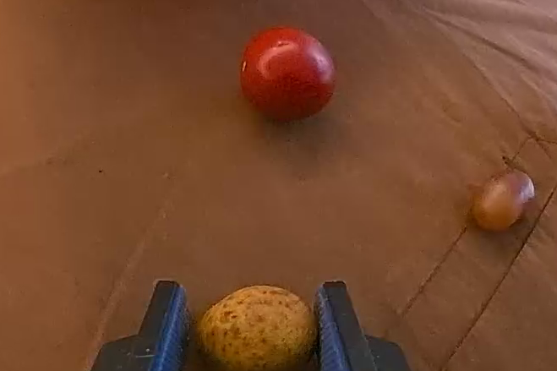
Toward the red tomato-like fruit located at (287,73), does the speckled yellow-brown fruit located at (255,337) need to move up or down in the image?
Up
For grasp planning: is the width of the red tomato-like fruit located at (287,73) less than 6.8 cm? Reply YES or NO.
YES
